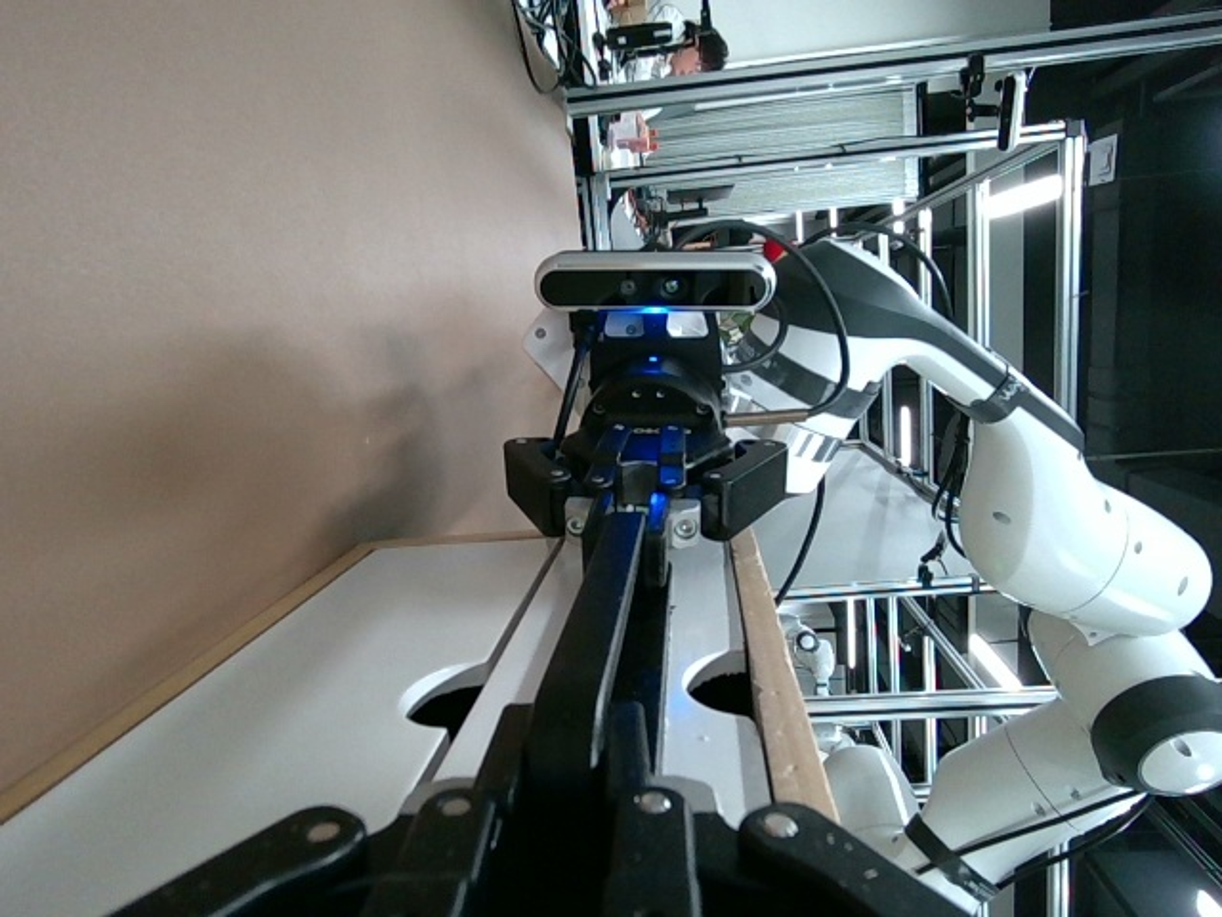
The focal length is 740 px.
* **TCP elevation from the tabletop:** 0.16 metres
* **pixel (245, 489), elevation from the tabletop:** 0.00 metres
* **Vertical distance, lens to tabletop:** 0.19 metres
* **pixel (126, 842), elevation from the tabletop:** 0.05 metres
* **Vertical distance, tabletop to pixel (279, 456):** 0.00 metres
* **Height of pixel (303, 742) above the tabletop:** 0.07 metres
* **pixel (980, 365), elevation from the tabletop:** 0.39 metres
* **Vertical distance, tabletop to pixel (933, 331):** 0.35 metres
